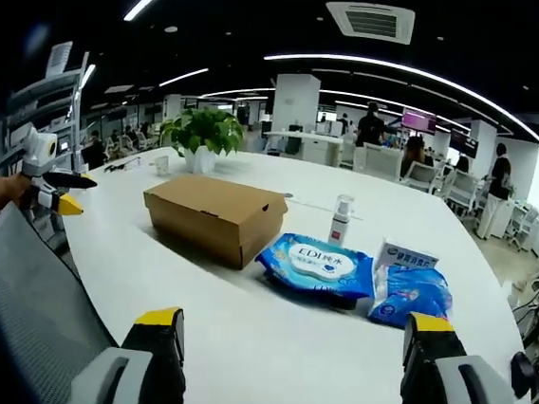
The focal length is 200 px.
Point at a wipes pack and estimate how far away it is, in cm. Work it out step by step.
Position in the image: (307, 265)
Edge pixels: (259, 254), (371, 276)
Size in pixels = √((371 - 259)² + (276 - 254)²) = 114 px
True size ≈ 17.6 cm
Distance from the camera = focal length · true size / size in pixels = 200 · 17.6 / 114 = 30.9 cm
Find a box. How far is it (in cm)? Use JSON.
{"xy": [228, 218], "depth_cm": 29.4}
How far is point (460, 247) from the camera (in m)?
0.452
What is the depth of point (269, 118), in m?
5.545
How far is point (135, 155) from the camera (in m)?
1.266
